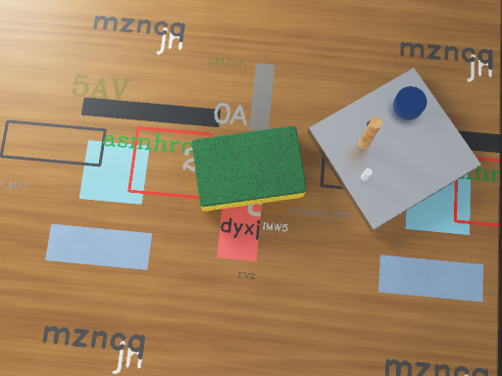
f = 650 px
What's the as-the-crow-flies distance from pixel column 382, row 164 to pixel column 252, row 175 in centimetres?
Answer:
12.8
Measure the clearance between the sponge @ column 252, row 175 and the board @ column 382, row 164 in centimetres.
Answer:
1.3
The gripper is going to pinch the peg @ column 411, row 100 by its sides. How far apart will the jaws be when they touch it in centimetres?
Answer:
3.0
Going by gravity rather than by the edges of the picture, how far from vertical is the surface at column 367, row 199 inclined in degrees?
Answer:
90
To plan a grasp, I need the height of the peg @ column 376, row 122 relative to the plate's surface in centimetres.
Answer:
6.4
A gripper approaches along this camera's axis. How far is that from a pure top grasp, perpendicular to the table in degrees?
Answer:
13
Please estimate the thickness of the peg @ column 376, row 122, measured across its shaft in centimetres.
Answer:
1.1
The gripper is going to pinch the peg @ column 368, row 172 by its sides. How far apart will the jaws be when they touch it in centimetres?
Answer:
0.7
